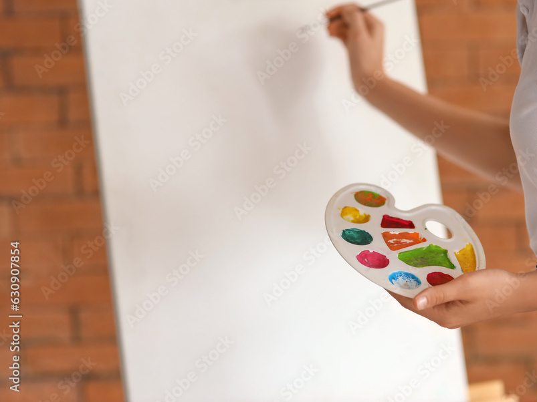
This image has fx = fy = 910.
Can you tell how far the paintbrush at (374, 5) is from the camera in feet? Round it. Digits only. 5
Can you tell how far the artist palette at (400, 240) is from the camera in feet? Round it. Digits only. 4
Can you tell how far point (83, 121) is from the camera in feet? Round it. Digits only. 5
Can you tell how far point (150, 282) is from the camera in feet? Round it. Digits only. 4
